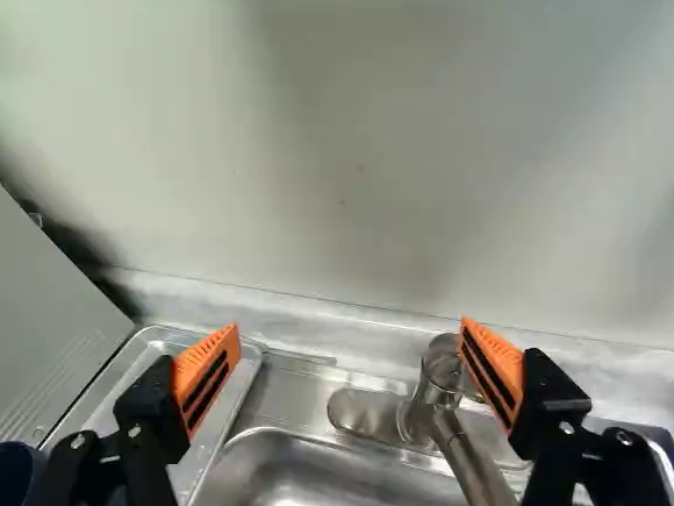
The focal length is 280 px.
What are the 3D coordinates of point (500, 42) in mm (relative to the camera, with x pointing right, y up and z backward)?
(105, 135, -179)

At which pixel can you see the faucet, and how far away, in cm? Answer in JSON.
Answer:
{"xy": [447, 411], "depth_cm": 24.7}

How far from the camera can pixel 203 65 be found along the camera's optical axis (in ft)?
0.78

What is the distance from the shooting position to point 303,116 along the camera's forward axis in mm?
243

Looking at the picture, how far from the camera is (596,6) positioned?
15.5 cm

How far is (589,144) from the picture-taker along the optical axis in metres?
0.20

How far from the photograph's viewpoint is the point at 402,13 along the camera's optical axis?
0.18m

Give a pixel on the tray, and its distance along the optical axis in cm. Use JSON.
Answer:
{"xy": [150, 344], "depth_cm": 48.1}

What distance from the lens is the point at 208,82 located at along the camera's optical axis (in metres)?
0.24

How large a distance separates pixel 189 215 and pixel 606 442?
40.8 centimetres

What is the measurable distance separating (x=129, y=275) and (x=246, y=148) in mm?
359

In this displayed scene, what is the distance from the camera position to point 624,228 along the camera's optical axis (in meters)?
0.23

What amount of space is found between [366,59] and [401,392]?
0.39m

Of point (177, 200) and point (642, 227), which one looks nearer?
point (642, 227)

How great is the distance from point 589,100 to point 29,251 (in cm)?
56.2

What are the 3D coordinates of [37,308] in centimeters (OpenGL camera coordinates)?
(-36.6, -6.8, -34.0)

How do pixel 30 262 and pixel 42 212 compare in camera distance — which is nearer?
pixel 30 262

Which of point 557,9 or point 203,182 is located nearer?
point 557,9

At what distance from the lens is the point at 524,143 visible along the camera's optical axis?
21.3cm
